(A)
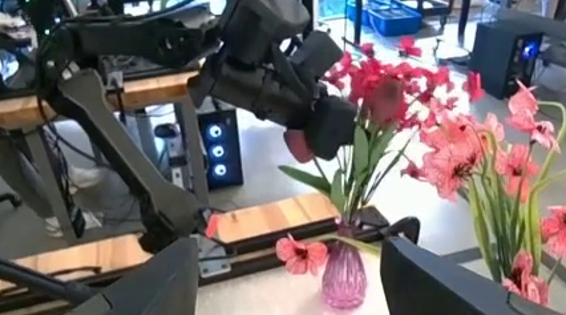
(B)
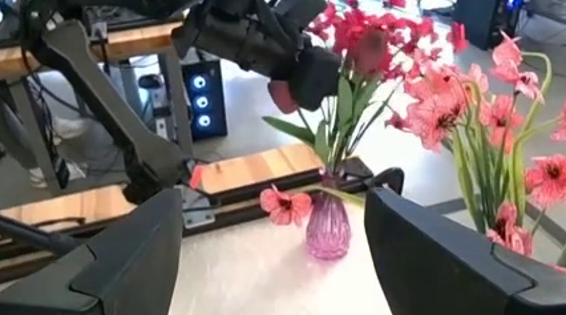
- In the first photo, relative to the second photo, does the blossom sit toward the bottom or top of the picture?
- Bottom.
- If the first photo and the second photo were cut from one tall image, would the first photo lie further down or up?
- Up.
